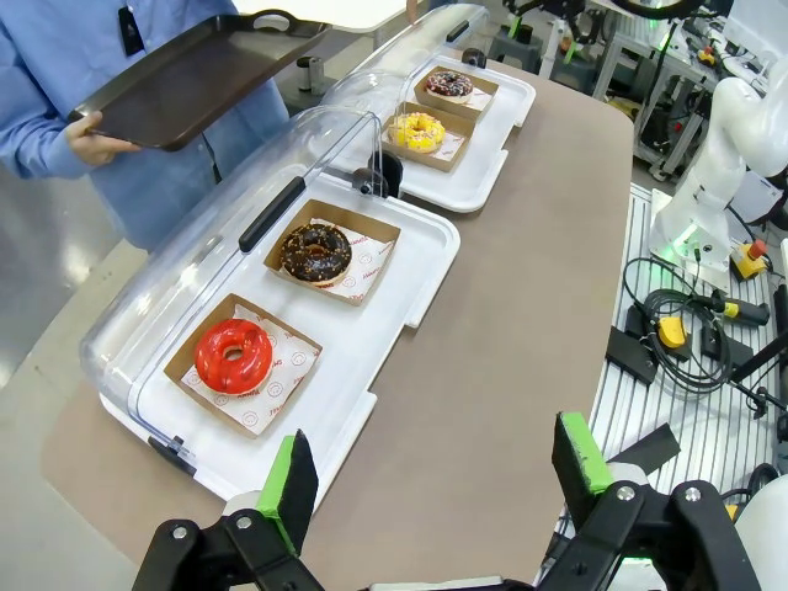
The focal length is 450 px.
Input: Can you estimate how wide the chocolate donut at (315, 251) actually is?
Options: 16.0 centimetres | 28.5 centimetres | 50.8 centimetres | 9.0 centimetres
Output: 9.0 centimetres
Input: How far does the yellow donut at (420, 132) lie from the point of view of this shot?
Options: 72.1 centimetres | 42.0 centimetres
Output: 72.1 centimetres
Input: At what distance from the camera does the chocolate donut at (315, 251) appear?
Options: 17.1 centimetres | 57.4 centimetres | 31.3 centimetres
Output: 57.4 centimetres
